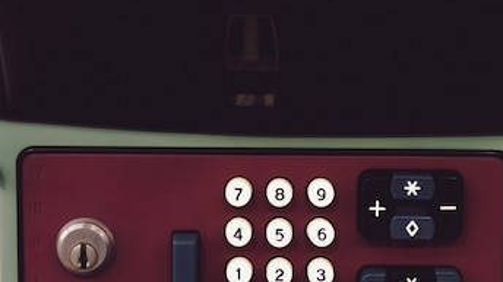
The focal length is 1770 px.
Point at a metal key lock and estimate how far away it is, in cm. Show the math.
Position in the image: (85, 246)
Edges: (67, 271), (101, 222)
Apparent size = √((101 - 67)² + (271 - 222)²) = 60 px
Actual size ≈ 2.7 cm
Depth = focal length · actual size / apparent size = 1770 · 2.7 / 60 = 79.7 cm
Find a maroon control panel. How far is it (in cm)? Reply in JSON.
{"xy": [265, 272], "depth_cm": 80.9}
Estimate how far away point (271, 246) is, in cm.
80.9
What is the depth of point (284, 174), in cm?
80.9
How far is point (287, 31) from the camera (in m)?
0.788
